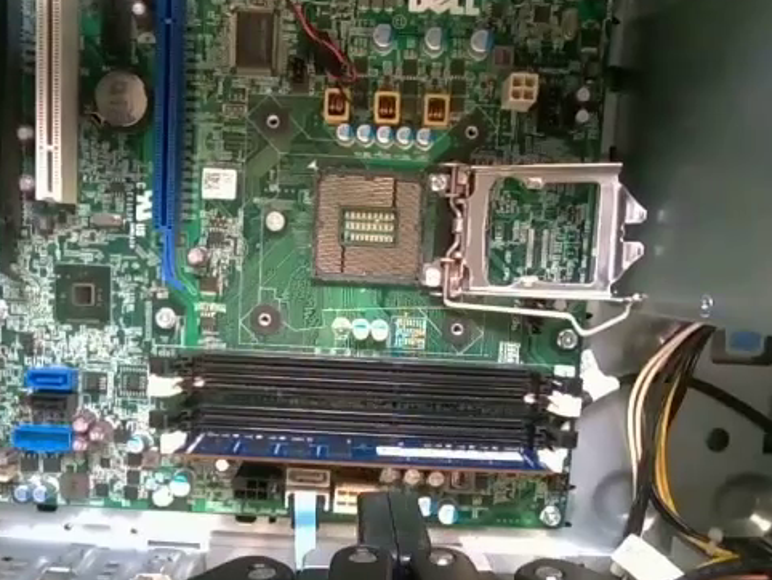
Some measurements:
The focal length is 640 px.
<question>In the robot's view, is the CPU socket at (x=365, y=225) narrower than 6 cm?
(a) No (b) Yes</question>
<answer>b</answer>
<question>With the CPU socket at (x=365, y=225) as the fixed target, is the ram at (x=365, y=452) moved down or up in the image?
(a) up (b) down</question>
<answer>a</answer>
